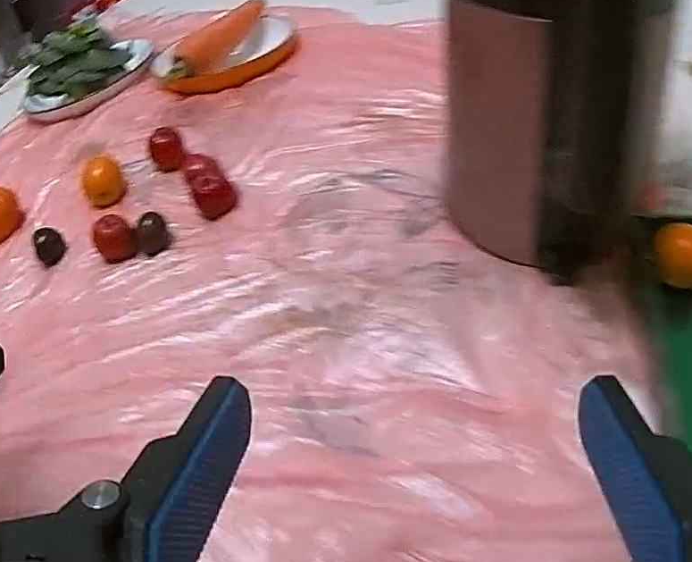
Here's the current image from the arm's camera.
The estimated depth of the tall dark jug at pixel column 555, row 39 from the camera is 21.9 centimetres.
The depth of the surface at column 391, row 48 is 51.6 centimetres.
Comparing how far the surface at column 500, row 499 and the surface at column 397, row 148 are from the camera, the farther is the surface at column 397, row 148.
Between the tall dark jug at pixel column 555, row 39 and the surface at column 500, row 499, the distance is 20.2 centimetres.
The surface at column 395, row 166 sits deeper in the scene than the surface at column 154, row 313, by 7.4 centimetres.
